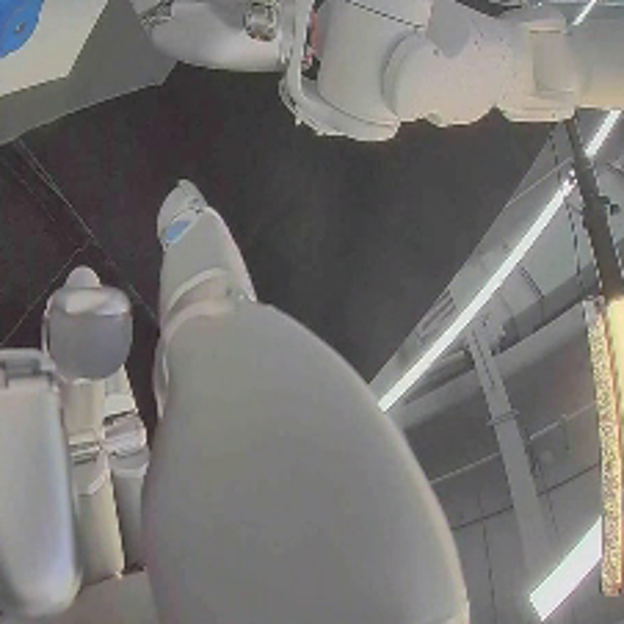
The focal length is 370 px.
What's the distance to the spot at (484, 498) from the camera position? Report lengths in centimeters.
I'd estimate 275 cm.
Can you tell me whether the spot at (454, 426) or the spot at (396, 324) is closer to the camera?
The spot at (396, 324) is in front.
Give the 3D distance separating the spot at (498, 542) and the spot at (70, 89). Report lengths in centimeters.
Close to 328 cm.
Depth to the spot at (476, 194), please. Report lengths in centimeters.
140 cm or so.
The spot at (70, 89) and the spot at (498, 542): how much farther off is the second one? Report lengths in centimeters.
224 cm farther.
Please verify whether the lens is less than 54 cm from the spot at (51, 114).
Yes.
